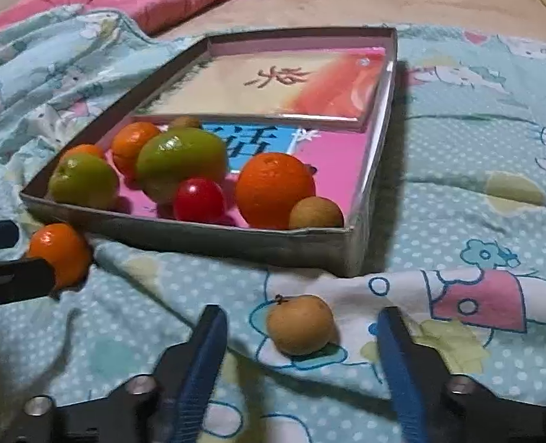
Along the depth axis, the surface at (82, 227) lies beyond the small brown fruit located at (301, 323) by 7 centimeters.
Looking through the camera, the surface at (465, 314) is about 11 centimeters away.
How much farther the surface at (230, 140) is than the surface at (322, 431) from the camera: 14 centimeters.
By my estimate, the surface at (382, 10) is 53 centimeters from the camera.
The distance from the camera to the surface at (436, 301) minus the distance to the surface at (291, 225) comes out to -3 centimeters.
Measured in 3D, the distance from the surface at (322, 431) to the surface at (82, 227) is 17 centimeters.
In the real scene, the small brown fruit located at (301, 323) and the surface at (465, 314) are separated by 6 centimeters, point to point.
